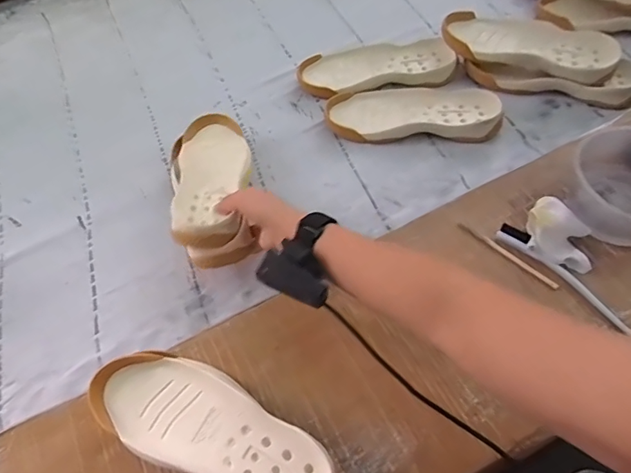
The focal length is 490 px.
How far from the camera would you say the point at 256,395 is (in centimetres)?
50.8

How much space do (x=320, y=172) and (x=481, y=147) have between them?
23.5 cm

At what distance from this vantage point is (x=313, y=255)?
0.475 metres

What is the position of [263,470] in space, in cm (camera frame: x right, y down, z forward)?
(-4.7, 20.6, 42.7)

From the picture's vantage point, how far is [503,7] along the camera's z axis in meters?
0.884

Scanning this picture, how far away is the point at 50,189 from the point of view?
701mm

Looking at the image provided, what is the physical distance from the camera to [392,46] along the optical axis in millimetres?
800

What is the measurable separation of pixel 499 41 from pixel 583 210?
335 mm

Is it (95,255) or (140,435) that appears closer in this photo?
(140,435)

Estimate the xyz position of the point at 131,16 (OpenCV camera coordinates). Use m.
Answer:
(-0.351, -0.418, 0.911)

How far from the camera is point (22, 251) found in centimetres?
65.0

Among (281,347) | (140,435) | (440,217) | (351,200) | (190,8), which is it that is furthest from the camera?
(190,8)

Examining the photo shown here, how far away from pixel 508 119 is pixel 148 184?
542 millimetres

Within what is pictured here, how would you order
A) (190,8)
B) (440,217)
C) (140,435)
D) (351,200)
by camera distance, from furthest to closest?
(190,8), (351,200), (440,217), (140,435)

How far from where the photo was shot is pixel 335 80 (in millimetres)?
761

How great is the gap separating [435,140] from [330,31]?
310 mm

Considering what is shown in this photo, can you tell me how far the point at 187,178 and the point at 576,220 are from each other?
46.5 cm

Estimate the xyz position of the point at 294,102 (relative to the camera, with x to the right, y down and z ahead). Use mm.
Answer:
(-35, -213, 777)

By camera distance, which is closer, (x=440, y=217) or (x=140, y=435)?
(x=140, y=435)

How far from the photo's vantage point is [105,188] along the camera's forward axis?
2.295 feet

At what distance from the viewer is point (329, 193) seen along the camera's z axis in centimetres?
67.8

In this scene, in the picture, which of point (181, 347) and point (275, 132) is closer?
point (181, 347)

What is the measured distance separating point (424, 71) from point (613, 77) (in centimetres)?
27.5
